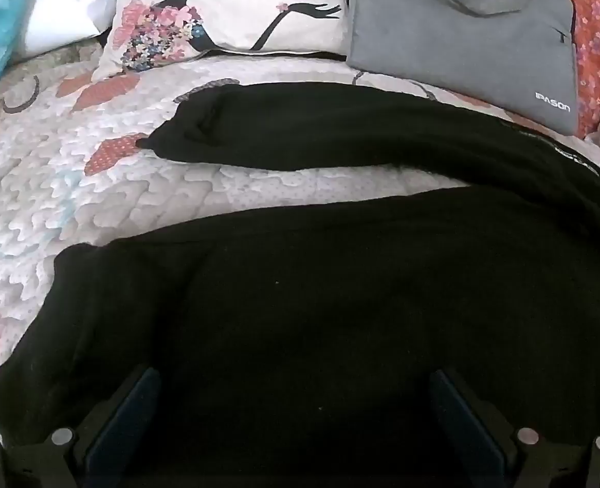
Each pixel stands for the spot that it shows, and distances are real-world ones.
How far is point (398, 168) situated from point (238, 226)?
0.379 feet

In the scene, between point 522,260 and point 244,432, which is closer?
point 244,432

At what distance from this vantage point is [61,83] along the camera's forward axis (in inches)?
13.76

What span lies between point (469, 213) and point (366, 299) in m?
0.083

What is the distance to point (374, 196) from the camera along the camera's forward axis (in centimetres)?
18.3

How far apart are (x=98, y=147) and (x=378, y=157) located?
9.01 inches

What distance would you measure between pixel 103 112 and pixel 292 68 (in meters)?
0.227

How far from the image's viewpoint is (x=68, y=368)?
8.6cm

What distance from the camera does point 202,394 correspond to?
0.097m

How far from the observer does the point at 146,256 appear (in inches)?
5.08

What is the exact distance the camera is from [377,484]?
0.076 m

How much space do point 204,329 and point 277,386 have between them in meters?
0.036

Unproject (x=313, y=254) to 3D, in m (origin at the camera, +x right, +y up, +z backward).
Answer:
(0.006, -0.004, -0.140)

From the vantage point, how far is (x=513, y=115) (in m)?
0.334

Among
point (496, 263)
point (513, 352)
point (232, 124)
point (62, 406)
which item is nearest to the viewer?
point (62, 406)

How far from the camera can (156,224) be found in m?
0.163

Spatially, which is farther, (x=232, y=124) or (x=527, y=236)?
(x=232, y=124)

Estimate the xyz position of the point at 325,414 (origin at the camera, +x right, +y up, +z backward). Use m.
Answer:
(0.009, -0.056, -0.094)

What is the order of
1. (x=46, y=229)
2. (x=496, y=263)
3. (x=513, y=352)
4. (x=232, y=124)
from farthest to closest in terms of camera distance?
(x=232, y=124), (x=46, y=229), (x=496, y=263), (x=513, y=352)

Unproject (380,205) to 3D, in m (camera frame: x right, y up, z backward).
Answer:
(0.041, 0.020, -0.157)

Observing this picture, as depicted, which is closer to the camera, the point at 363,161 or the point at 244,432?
the point at 244,432

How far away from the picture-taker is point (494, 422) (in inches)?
2.58
